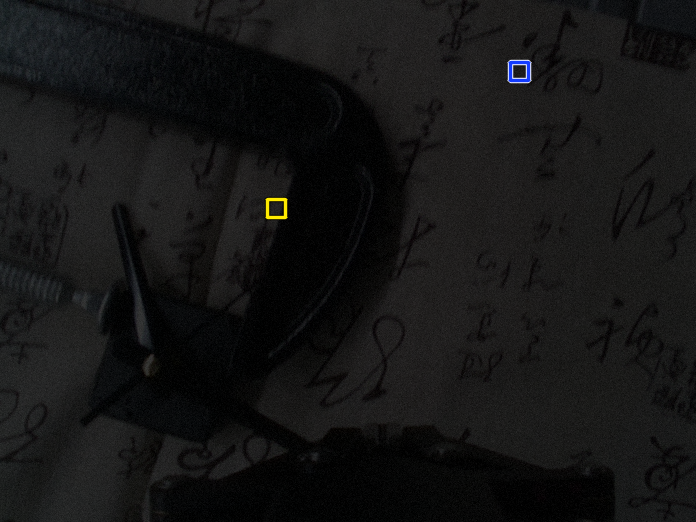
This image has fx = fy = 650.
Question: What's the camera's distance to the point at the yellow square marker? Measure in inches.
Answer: 11.8

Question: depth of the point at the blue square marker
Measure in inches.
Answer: 11.6

